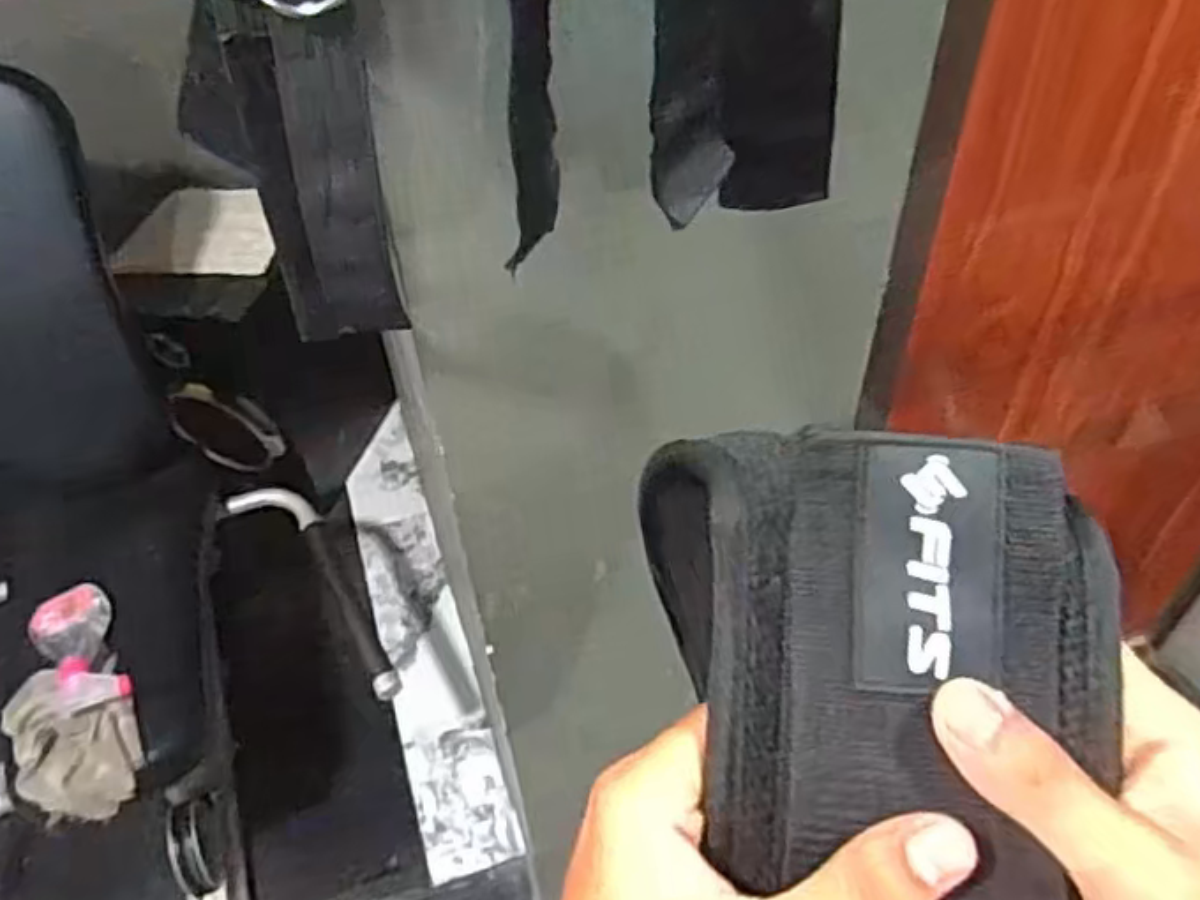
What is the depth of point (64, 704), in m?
1.12
